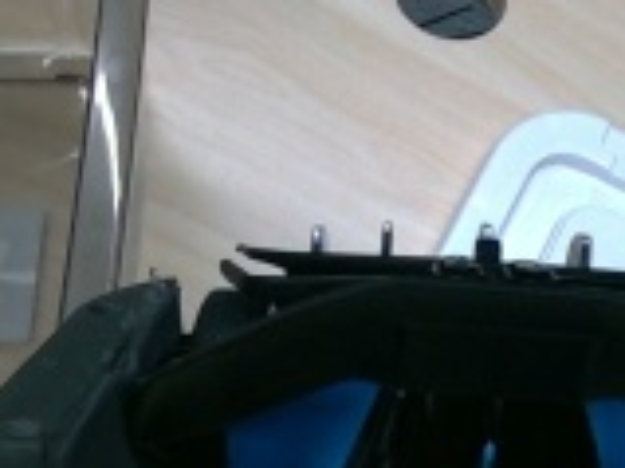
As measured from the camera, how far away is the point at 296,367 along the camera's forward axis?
78 mm

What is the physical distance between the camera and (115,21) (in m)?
0.20

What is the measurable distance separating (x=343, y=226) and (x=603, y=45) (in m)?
0.14

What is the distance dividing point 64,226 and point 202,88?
0.251ft

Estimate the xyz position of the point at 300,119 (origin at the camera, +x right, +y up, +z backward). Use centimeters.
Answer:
(-0.4, 4.4, -34.1)

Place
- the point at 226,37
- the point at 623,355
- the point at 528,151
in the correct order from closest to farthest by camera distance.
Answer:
1. the point at 623,355
2. the point at 528,151
3. the point at 226,37

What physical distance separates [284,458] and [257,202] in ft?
0.80

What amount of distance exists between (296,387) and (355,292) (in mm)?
10

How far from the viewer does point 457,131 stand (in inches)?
13.51

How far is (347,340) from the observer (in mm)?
77

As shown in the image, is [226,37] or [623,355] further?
[226,37]

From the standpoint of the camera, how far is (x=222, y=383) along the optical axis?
0.08m

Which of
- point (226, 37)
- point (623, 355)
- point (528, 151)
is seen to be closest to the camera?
point (623, 355)

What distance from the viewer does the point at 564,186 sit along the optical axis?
0.33m

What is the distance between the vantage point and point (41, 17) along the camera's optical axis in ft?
1.16

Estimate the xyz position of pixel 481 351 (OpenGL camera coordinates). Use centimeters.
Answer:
(1.5, -1.1, -7.6)

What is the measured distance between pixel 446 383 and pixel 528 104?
0.959 ft

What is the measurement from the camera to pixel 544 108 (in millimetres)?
350

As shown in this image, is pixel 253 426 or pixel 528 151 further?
pixel 528 151

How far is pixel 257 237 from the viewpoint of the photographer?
0.32 meters

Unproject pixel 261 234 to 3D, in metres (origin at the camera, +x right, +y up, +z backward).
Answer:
(-0.018, 0.000, -0.321)

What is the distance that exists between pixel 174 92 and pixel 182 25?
3.2 cm
